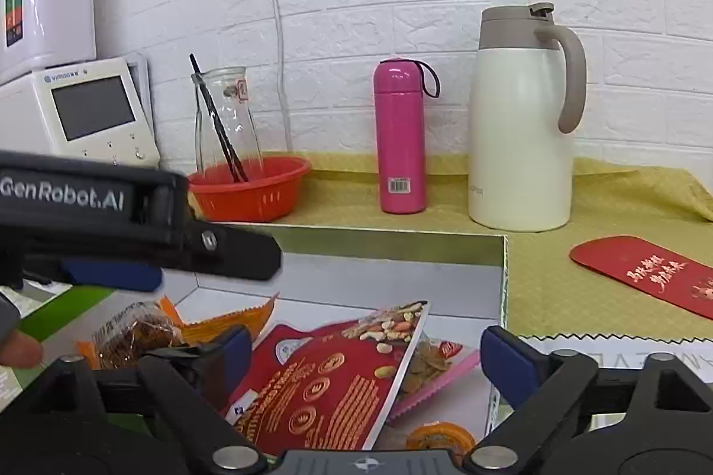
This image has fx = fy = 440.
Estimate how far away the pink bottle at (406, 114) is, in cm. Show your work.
Real span ≈ 19.9 cm
Endpoints: (406, 59), (406, 213)
Span in the image = 213 - 59 = 154 px
Depth = focal length × real span / span in the image = 440 × 19.9 / 154 = 56.9 cm
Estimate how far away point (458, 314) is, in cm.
32.0
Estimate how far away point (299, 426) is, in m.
0.17
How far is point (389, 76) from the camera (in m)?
0.54
